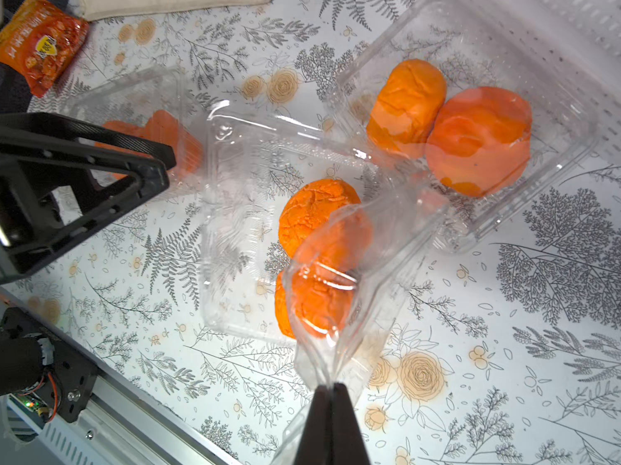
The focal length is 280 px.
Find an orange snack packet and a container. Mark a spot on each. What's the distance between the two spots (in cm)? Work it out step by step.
Orange snack packet: at (39, 42), depth ≈ 42.1 cm
Container: at (454, 31), depth ≈ 28.1 cm
Gap in the image plane ≈ 57.0 cm
Depth gap = 42.1 - 28.1 = 14.0 cm
Straight-line distance = √(gap in the image plane² + depth gap²) = √(57.0² + 14.0²) = 58.7 cm
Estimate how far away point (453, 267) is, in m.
0.253
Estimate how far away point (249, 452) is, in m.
0.285
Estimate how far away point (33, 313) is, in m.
0.401
